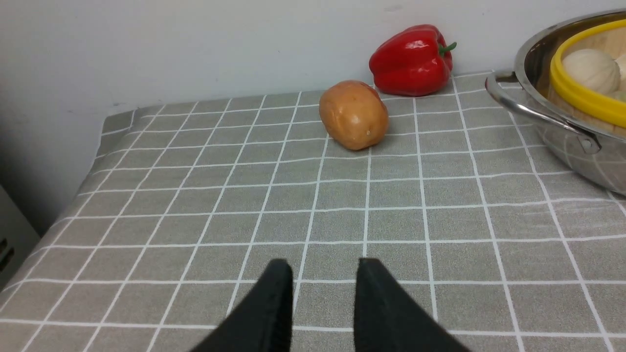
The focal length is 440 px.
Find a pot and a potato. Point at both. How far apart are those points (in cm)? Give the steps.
Pot: at (585, 145), depth ≈ 31.3 cm
Potato: at (353, 109), depth ≈ 41.2 cm
Difference in the image plane ≈ 16.1 cm
Depth difference = 41.2 − 31.3 = 9.9 cm
Straight-line distance = √(difference in the image plane² + depth difference²) = √(16.1² + 9.9²) = 18.9 cm
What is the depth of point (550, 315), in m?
0.272
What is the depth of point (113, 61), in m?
0.577
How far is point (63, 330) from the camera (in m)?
0.318
